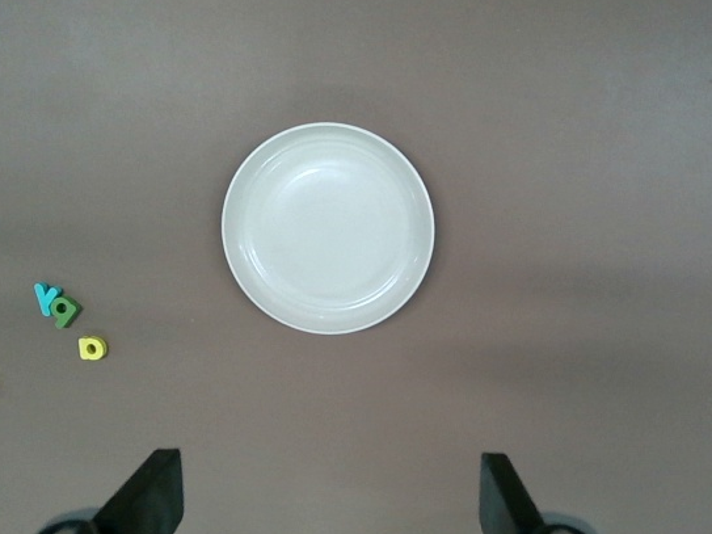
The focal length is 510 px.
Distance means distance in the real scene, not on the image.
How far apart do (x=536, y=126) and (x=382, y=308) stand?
0.22 m

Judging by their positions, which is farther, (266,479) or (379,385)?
(266,479)

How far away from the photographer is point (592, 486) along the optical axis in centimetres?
54.2

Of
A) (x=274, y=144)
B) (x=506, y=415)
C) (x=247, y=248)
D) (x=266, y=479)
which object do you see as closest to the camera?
(x=274, y=144)

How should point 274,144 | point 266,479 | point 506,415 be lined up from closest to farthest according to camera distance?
point 274,144, point 506,415, point 266,479

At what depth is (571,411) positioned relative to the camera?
20.64 inches

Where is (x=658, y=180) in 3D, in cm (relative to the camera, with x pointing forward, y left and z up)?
(46.9, -28.5, 8.2)

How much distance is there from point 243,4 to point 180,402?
40.3 cm

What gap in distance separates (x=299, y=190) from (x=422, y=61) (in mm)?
163

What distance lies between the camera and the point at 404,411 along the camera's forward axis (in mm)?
536

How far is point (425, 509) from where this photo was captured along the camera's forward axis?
56.2cm

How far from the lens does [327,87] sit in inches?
18.49

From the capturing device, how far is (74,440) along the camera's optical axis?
57.0 centimetres

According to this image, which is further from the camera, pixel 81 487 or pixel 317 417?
pixel 81 487

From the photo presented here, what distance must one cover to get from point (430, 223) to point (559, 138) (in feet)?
0.47

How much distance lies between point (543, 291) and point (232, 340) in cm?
32.1

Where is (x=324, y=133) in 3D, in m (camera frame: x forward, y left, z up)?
(0.464, 0.028, 0.121)

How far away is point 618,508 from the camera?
1.790 feet

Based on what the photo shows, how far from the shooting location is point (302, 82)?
470mm

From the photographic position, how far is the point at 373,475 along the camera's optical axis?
55.7 centimetres

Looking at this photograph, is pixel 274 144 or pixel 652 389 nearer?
pixel 274 144

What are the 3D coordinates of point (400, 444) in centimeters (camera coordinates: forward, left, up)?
(54.5, -4.9, -19.2)

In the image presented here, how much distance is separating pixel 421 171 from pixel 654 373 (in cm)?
31.9
